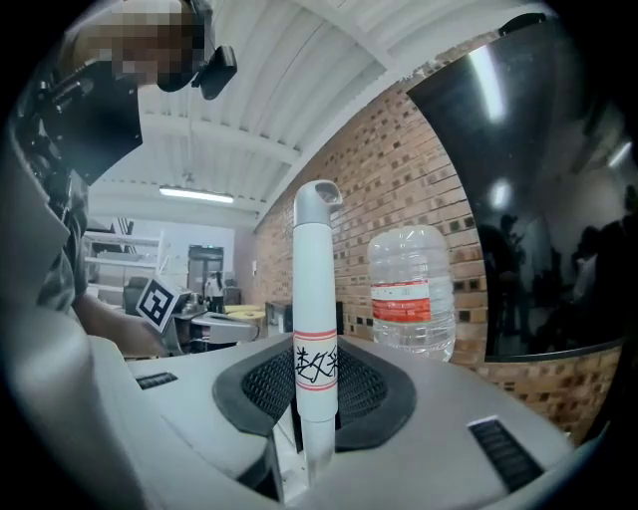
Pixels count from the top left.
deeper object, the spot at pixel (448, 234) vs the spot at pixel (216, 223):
The spot at pixel (216, 223).
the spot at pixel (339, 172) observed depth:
1130mm.
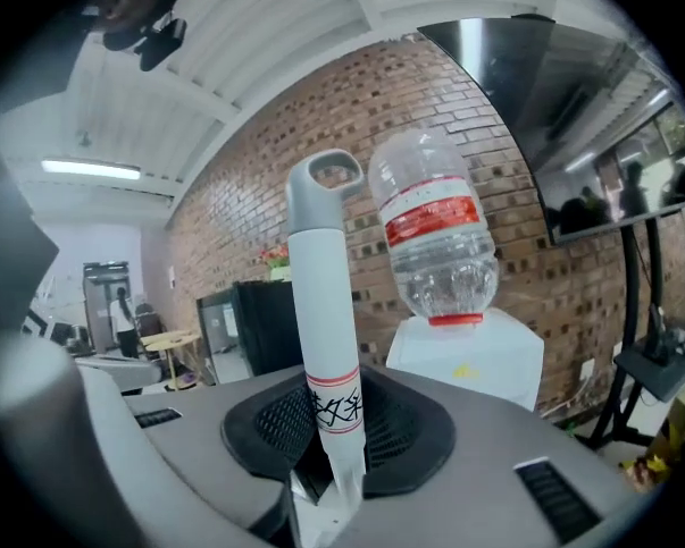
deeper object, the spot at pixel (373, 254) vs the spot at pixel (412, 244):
The spot at pixel (373, 254).
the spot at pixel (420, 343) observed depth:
332mm.
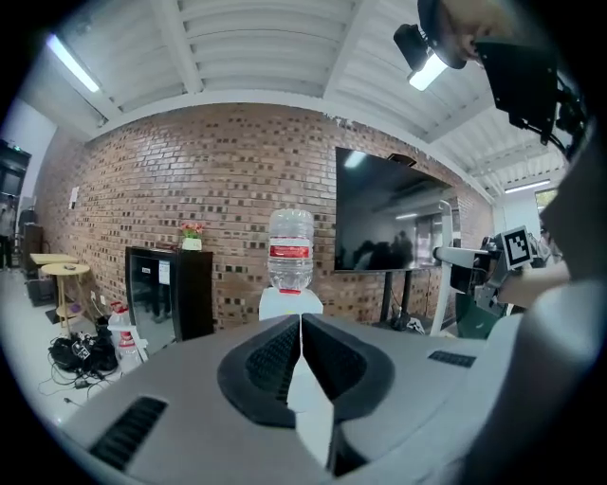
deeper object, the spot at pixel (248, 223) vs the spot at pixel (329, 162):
The spot at pixel (329, 162).
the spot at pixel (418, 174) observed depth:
861mm.
